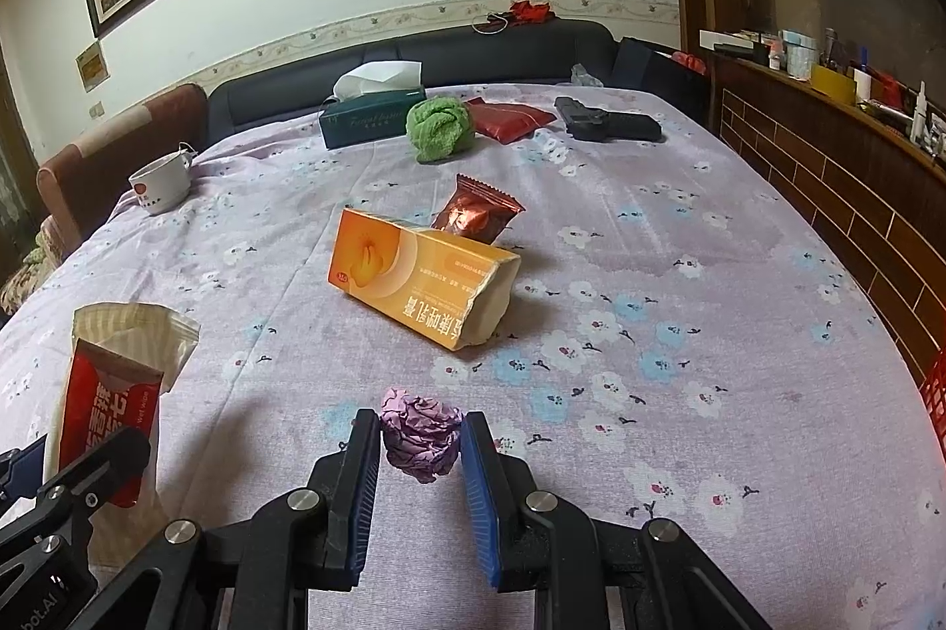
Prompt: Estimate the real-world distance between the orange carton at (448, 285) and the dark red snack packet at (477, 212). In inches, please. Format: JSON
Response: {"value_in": 2.1}

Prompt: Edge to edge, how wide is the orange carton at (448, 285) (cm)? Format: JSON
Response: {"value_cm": 5.0}

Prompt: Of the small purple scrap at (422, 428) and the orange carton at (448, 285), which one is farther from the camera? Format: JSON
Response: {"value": "orange carton"}

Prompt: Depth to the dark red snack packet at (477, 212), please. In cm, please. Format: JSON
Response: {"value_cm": 21.8}

